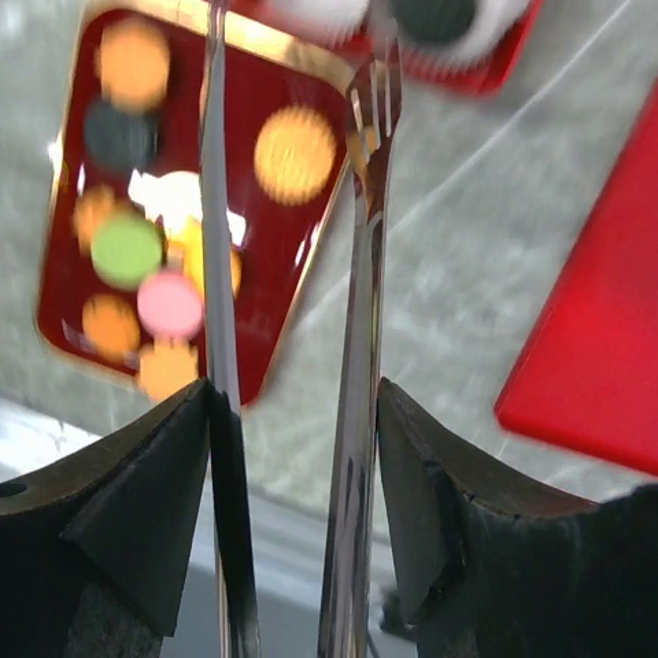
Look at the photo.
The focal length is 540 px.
In the frame, is the tray at (276, 69) to the right or to the left of the orange flower cookie at (169, 363)? Format: JSON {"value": "right"}
Which way across the photo must the tray at (276, 69) be dragged so that it reaches the pink cookie at (169, 300)? Answer right or left. Format: JSON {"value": "left"}
Take the orange flower cookie at (169, 363) as the reference point: in the frame, is the tray at (276, 69) up or down from it? Format: JSON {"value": "up"}
